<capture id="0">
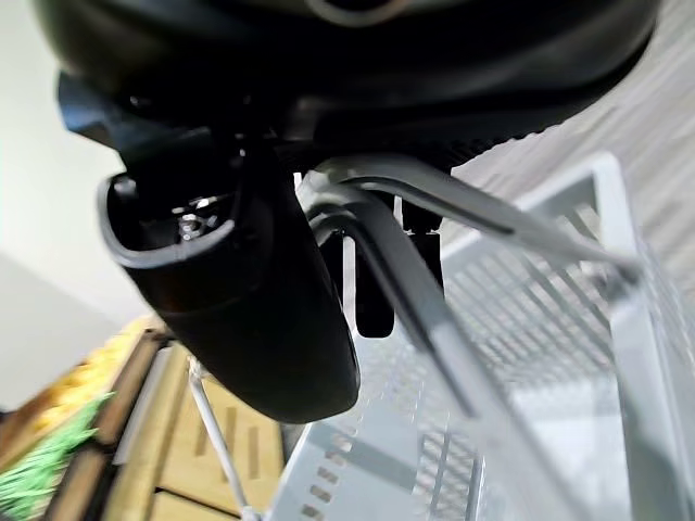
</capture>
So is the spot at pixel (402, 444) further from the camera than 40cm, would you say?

No

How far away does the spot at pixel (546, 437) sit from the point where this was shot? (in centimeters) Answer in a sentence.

Relative to the camera, the spot at pixel (546, 437) sits at a depth of 31.4cm.

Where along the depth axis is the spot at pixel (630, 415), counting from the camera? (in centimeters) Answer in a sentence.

The spot at pixel (630, 415) lies at roughly 13.1cm from the camera.

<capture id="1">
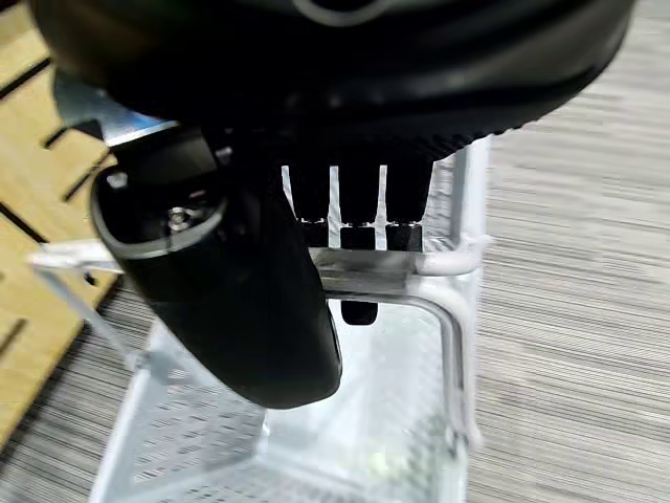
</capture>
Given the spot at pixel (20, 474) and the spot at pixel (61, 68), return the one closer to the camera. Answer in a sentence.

In the depth comparison of the spot at pixel (20, 474) and the spot at pixel (61, 68), the closer one is the spot at pixel (61, 68).

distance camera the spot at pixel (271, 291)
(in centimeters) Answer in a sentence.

Measured from the camera, the spot at pixel (271, 291) is 6.6cm away.

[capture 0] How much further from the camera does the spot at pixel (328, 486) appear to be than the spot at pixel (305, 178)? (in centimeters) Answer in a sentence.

Relative to the spot at pixel (305, 178), the spot at pixel (328, 486) is further back by 20.7cm.

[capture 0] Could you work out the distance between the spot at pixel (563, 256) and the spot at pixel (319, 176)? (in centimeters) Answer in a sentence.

Measured in 3D, the distance from the spot at pixel (563, 256) to the spot at pixel (319, 176) is 11.0cm.

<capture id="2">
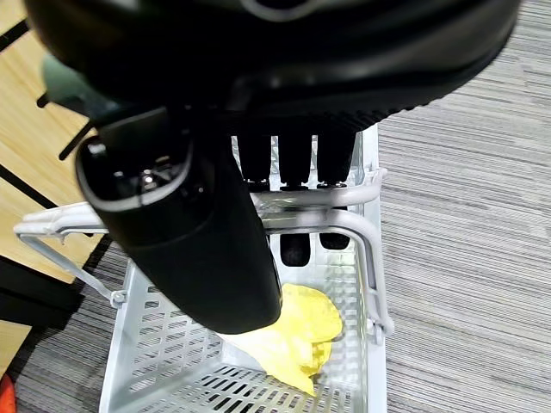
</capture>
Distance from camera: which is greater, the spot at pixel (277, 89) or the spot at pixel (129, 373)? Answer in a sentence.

Of the two, the spot at pixel (277, 89) and the spot at pixel (129, 373), the farther is the spot at pixel (129, 373).

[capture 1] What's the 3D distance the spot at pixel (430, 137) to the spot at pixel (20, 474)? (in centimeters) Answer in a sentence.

The actual distance between the spot at pixel (430, 137) and the spot at pixel (20, 474) is close to 93.9cm.

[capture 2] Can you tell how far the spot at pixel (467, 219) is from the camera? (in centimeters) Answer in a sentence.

From where the picture was taken, the spot at pixel (467, 219) is about 69.9cm away.

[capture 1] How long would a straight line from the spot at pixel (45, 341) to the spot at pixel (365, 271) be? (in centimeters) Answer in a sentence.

The actual distance between the spot at pixel (45, 341) and the spot at pixel (365, 271) is close to 75.1cm.

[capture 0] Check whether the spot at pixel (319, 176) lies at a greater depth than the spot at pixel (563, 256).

No

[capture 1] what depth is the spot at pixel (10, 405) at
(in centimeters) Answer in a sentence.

The distance between the lens and the spot at pixel (10, 405) is 53.7cm.

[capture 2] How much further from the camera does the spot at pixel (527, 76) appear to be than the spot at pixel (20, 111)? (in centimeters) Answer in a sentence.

The depth offset of the spot at pixel (527, 76) relative to the spot at pixel (20, 111) is 60.6cm.

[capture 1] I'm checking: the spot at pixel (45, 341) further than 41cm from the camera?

Yes

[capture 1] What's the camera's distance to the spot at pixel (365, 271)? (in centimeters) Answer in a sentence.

The camera depth at the spot at pixel (365, 271) is 10.4cm.

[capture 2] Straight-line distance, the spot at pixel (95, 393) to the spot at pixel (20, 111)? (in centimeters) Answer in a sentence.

A straight line from the spot at pixel (95, 393) to the spot at pixel (20, 111) would be 55.3cm long.

